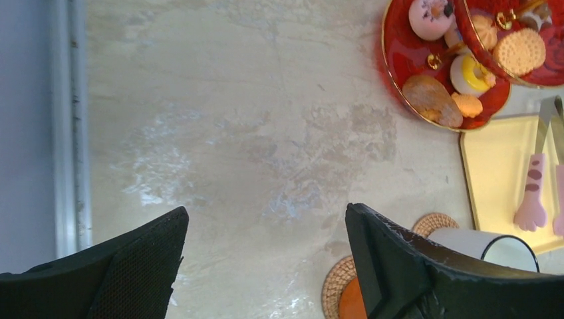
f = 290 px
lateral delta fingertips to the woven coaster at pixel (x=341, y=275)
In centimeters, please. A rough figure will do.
right 8
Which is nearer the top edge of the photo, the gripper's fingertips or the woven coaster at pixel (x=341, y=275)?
the gripper's fingertips
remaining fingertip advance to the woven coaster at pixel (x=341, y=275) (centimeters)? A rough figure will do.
6
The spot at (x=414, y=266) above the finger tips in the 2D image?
no
